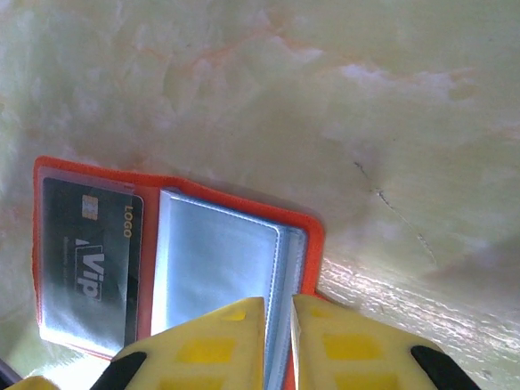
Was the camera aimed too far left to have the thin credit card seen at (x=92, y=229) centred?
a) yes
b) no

b

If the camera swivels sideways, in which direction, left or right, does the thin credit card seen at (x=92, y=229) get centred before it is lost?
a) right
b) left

b

